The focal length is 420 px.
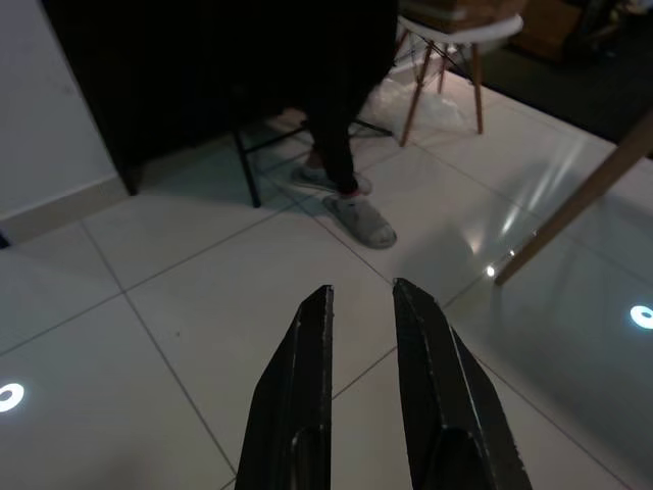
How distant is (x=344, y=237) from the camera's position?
1158mm

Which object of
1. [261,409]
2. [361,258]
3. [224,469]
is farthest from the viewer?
[361,258]

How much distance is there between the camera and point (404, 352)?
87 mm

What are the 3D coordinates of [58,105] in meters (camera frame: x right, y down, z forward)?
(-0.633, -0.319, 0.961)

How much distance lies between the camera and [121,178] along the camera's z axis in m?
1.164

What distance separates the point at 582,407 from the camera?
0.882 meters

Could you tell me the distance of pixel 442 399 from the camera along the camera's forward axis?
2.70 inches

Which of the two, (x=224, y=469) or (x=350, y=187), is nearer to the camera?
(x=224, y=469)

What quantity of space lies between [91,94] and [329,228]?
67.7 centimetres

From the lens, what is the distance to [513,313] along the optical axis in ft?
3.357

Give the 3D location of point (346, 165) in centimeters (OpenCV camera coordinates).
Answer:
(4.3, -20.2, 109.7)

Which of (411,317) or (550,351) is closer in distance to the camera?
(411,317)

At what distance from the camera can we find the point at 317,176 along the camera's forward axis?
4.193ft

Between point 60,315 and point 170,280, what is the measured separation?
25.1cm

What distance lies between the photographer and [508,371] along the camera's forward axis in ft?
3.026

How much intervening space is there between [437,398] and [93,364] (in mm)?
997

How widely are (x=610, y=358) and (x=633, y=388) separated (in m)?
0.071

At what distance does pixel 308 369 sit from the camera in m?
0.073

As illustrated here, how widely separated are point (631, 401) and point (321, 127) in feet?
3.036

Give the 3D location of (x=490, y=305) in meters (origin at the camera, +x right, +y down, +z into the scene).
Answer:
(0.401, 0.158, 1.038)

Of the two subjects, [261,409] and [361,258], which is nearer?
[261,409]

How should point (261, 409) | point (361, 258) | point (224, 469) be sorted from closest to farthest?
point (261, 409) → point (224, 469) → point (361, 258)
